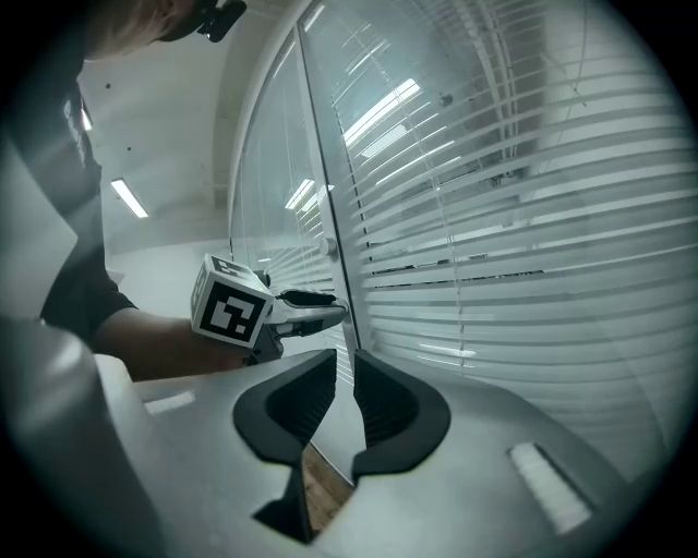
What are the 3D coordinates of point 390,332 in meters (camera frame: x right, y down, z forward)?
(0.057, 0.080, 0.218)

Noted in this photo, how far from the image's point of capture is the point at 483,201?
0.384ft

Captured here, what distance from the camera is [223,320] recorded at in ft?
0.415

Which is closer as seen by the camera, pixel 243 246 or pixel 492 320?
pixel 492 320

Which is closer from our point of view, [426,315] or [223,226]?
[426,315]

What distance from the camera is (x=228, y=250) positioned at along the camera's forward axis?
304.3cm

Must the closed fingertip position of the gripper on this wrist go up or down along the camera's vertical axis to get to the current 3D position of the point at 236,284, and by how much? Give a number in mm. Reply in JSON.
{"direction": "up", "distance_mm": 45}

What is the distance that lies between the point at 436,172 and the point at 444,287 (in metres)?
0.121

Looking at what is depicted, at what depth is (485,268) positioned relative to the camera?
0.414 ft

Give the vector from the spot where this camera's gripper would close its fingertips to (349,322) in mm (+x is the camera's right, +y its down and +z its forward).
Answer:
(7, 16, 132)

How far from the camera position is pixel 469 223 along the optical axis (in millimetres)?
131

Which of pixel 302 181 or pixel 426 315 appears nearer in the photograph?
pixel 426 315

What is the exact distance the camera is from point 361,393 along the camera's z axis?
0.089 metres

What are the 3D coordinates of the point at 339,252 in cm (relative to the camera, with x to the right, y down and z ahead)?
(-1.4, -3.3, 23.3)

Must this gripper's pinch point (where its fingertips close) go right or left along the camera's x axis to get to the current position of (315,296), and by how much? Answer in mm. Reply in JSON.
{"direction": "left", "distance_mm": 48}

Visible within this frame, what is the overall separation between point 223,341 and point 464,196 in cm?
27.9

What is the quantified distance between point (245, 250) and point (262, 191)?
2.048 ft

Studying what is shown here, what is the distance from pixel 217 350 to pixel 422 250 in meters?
0.251

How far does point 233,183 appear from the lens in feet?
4.620

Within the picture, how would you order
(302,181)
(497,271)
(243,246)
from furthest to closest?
(243,246) > (302,181) > (497,271)

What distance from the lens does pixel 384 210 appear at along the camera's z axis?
7.78 inches

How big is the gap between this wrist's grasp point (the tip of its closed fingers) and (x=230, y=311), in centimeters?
10.6

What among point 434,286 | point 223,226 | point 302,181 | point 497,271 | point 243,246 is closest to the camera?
point 497,271

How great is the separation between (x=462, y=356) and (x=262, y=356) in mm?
225

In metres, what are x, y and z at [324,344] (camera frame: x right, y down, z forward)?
(-0.058, 0.160, 0.360)

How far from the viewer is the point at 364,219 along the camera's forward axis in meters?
0.219

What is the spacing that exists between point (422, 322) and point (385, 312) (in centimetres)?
5.3
